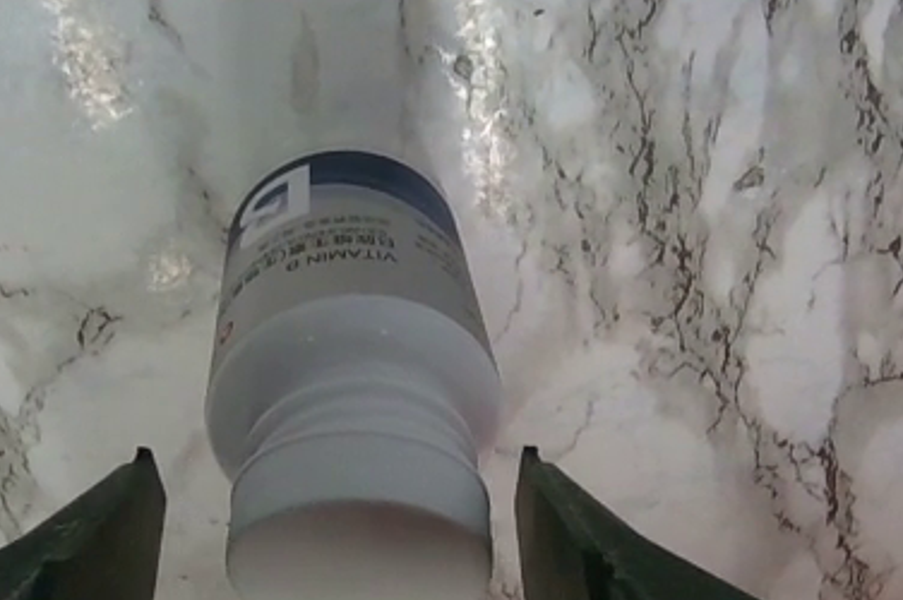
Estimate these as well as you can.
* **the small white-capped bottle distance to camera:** 13.7cm
